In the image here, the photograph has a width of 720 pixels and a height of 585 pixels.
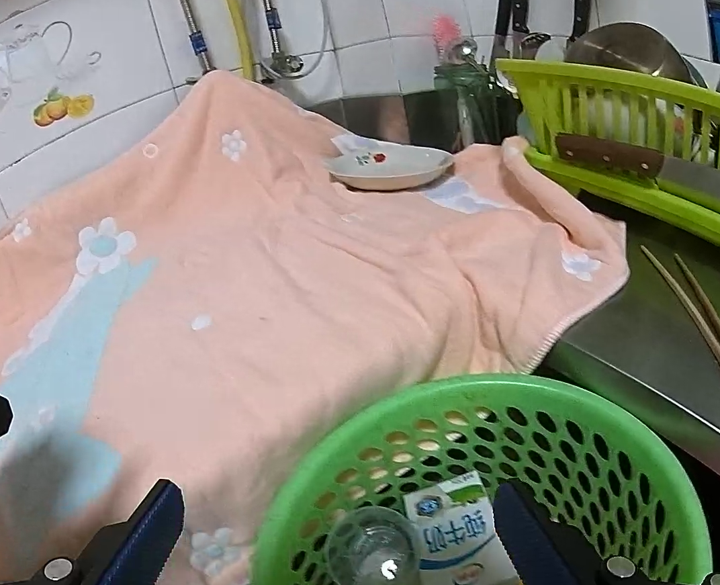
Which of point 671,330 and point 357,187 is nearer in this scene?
point 671,330

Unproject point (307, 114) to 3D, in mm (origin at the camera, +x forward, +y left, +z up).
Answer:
(648, 82, 304)

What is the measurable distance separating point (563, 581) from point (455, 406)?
0.738ft

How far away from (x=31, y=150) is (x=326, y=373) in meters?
0.588

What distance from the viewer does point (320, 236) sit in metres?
0.422

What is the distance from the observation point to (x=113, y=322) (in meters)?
0.380

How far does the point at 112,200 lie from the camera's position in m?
0.542

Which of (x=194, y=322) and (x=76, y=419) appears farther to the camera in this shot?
(x=194, y=322)

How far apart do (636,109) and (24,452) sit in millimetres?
629

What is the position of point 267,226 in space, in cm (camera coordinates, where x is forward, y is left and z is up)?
(49.6, 11.2, 8.4)

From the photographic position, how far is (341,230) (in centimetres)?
42.9

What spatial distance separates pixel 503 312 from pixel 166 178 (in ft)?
1.690

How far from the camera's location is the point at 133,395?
272 mm

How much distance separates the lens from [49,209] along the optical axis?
48.6 cm

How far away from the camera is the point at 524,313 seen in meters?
0.281

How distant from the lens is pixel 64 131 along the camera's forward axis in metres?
0.484

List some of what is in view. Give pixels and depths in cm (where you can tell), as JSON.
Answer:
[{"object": "green perforated basket", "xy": [471, 391], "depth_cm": 27.9}, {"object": "blue-and-white milk carton", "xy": [461, 545], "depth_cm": 23.6}, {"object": "clear plastic bottle", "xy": [371, 552]}, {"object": "green dish rack", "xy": [695, 221]}, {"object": "small plate", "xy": [391, 172]}]

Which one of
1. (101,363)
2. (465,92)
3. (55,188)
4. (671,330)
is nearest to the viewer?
(671,330)
